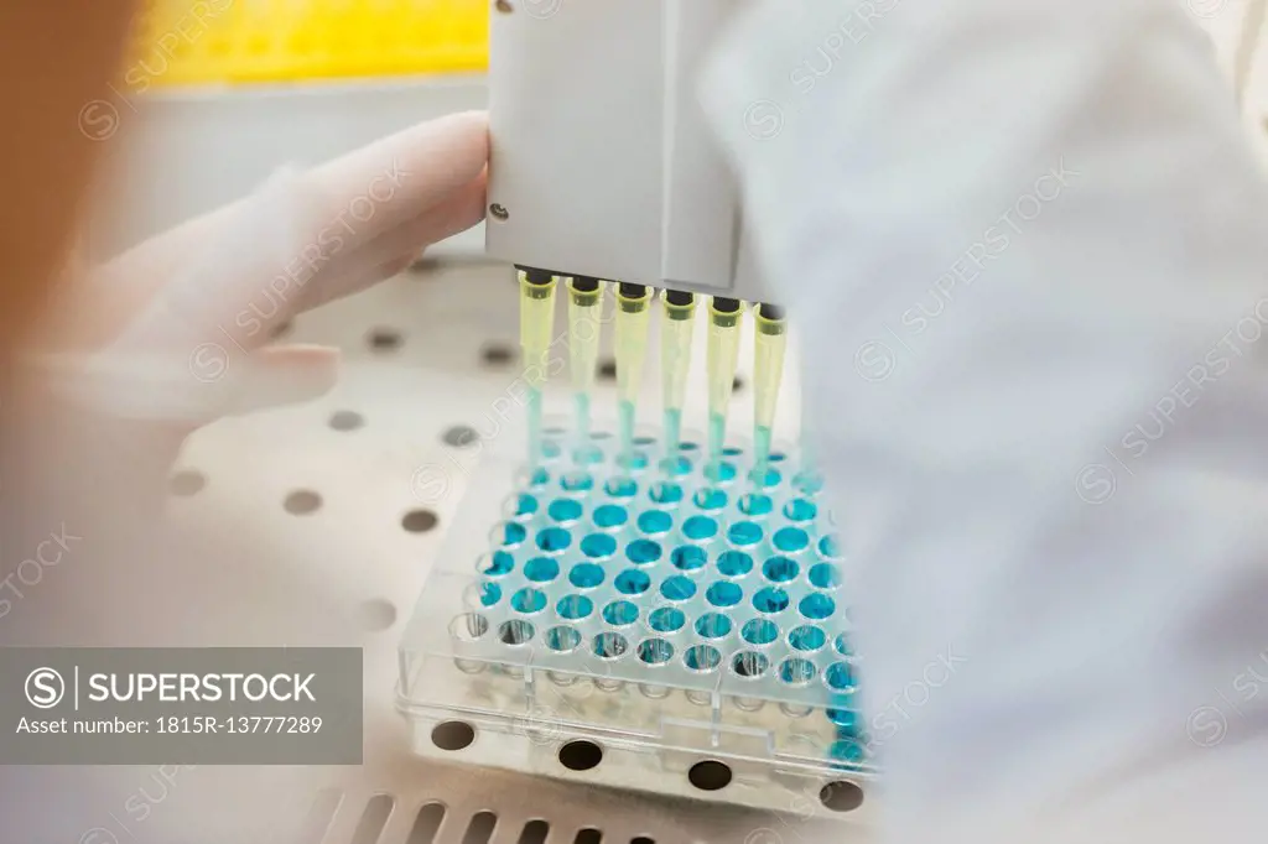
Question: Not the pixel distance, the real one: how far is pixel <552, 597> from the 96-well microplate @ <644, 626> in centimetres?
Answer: 2.0 cm

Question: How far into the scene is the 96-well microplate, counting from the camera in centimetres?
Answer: 33.9 cm

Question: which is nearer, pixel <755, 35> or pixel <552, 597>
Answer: Pixel <755, 35>

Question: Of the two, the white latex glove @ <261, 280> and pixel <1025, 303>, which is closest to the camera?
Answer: Pixel <1025, 303>

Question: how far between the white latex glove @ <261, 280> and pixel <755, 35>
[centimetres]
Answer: 12.6 cm

